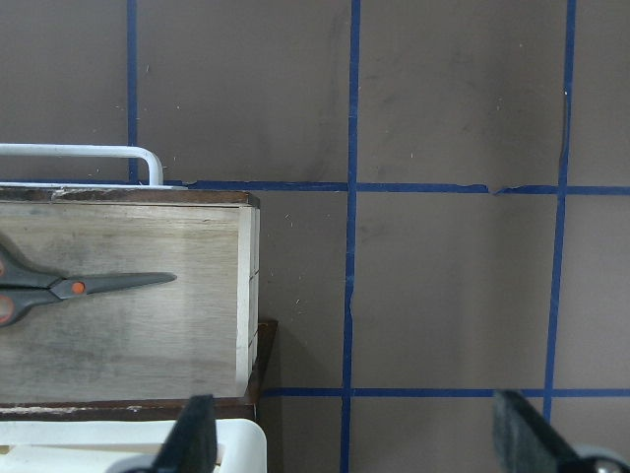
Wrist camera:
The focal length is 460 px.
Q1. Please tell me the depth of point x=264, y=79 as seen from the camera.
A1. I'd estimate 50.1 centimeters.

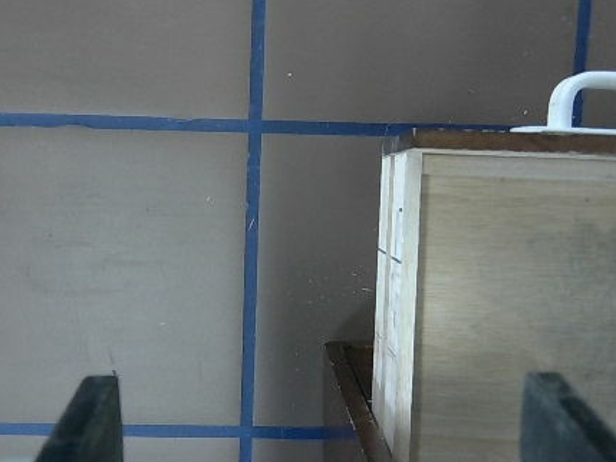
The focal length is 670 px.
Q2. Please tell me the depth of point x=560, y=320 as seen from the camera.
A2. I'd estimate 39.5 centimeters.

